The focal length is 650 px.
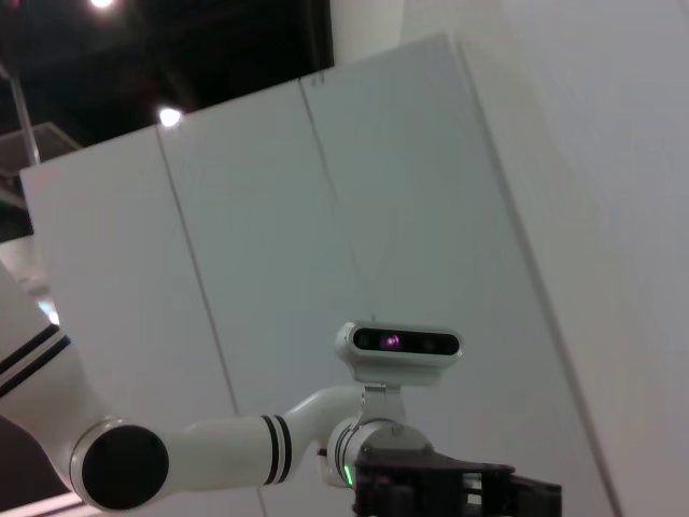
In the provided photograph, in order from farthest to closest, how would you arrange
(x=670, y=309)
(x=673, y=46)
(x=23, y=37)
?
(x=23, y=37) > (x=670, y=309) > (x=673, y=46)

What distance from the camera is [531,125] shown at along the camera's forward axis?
1156mm

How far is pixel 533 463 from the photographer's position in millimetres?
1379

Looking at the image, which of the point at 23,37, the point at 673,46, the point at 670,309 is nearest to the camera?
the point at 673,46

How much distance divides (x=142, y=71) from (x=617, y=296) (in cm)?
424.8

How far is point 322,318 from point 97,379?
20.99 inches

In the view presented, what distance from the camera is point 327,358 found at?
1451 millimetres

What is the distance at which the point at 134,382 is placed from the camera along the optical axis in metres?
1.490

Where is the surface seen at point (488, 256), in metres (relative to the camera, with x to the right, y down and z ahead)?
(0.298, -0.010, 1.427)

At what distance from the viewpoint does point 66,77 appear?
171.82 inches

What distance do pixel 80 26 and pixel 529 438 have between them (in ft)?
12.544

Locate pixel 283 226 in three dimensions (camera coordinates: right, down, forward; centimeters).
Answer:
(-15.6, -7.9, 148.7)

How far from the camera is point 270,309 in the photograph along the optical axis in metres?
1.473

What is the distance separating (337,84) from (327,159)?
0.579 ft

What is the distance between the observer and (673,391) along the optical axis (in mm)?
902

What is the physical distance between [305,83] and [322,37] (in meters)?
2.840

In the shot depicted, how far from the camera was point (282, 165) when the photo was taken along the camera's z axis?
1.500m

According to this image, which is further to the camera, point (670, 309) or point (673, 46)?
point (670, 309)

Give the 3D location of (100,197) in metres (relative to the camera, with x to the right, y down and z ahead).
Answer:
(-0.586, -0.148, 1.530)

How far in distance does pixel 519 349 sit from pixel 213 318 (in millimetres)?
681

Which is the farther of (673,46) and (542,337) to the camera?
(542,337)

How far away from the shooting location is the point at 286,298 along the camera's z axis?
1.472m

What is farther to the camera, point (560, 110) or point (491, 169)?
point (491, 169)
